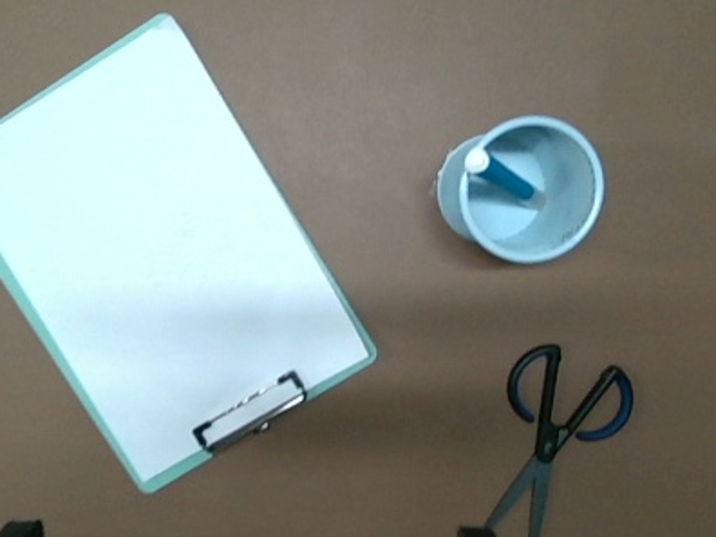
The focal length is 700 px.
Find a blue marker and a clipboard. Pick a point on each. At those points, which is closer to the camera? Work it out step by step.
Blue marker: at (481, 163), depth ~ 41.0 cm
Clipboard: at (120, 203), depth ~ 53.7 cm
Comparison: 41.0 < 53.7
Answer: blue marker
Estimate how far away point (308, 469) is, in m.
0.559
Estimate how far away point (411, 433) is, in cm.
55.3
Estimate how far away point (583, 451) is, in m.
0.550
